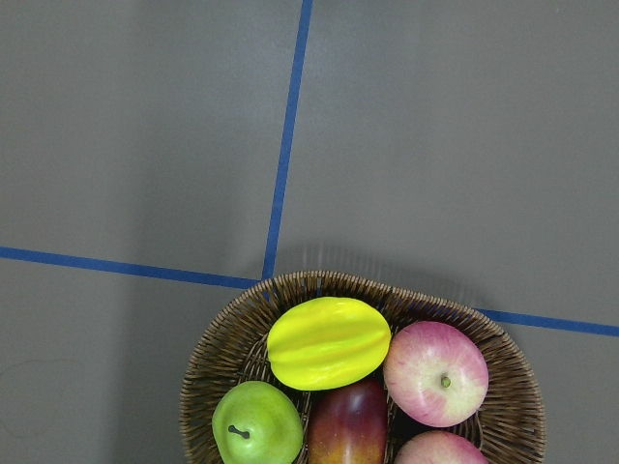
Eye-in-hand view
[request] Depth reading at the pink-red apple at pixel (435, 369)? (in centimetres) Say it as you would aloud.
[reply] Thirty-five centimetres
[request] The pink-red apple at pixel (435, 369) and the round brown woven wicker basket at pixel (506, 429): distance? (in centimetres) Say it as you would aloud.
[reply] Ten centimetres
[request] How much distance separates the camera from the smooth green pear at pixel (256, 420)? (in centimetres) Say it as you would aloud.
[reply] Thirty-four centimetres
